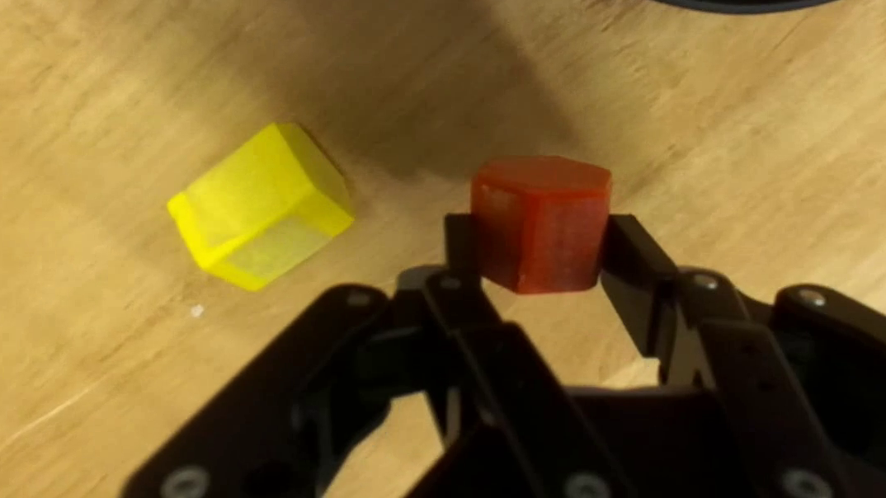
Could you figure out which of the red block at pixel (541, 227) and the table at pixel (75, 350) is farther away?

That's the table.

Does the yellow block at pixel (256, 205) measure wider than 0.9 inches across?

yes

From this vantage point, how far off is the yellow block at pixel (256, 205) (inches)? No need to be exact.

It's 7 inches away.

